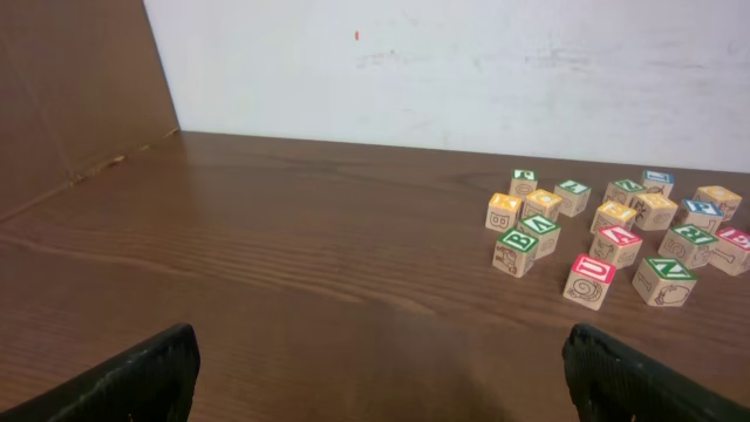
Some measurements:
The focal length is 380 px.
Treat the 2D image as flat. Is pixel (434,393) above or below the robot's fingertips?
below
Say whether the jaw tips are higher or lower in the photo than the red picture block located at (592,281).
lower
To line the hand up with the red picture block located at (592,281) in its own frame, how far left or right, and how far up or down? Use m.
0.177 m right and 0.117 m down
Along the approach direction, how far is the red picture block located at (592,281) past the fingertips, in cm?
18.4 cm
